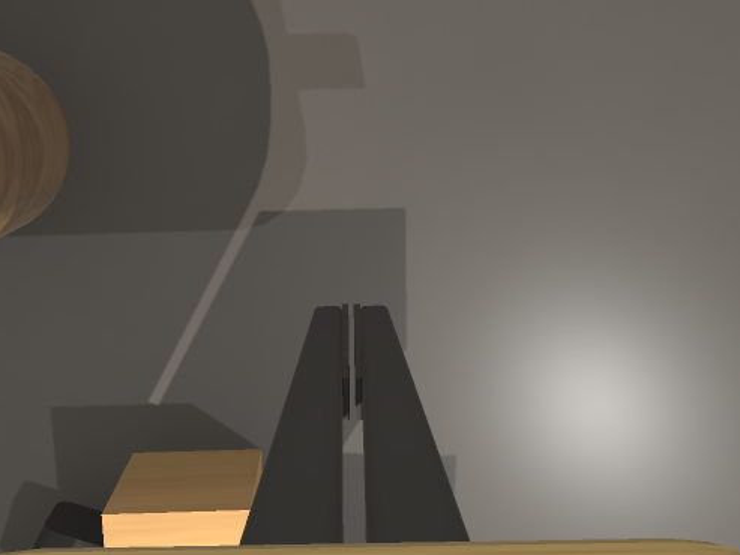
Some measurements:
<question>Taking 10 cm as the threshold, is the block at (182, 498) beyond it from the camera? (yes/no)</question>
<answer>yes</answer>
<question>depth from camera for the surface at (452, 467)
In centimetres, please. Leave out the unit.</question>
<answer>26.5</answer>
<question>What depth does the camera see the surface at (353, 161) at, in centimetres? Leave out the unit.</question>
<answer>24.4</answer>
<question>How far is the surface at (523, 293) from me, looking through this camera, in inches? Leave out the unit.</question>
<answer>10.0</answer>
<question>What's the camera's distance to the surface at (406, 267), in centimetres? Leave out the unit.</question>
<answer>25.1</answer>
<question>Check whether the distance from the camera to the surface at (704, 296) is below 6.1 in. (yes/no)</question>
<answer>no</answer>
